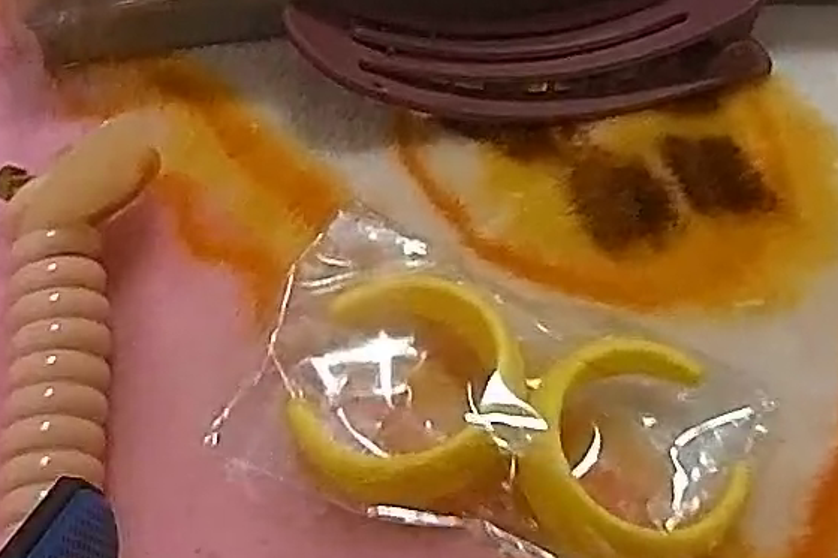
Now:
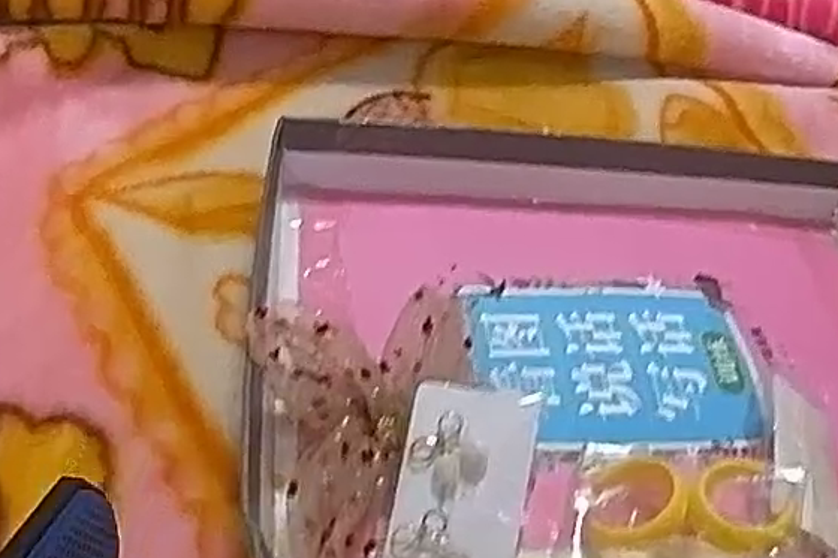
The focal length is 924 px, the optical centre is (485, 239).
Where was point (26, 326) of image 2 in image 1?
out of view
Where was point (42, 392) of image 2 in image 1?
out of view
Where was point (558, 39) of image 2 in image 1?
out of view
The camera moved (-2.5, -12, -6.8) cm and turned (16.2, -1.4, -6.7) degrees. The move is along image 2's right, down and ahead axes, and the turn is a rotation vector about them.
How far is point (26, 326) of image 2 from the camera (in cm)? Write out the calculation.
Same point in image 1: out of view, so can't triangulate
Depth ≈ 32.5 cm
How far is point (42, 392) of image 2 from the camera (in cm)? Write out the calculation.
Same point in image 1: out of view, so can't triangulate
Depth ≈ 30.7 cm
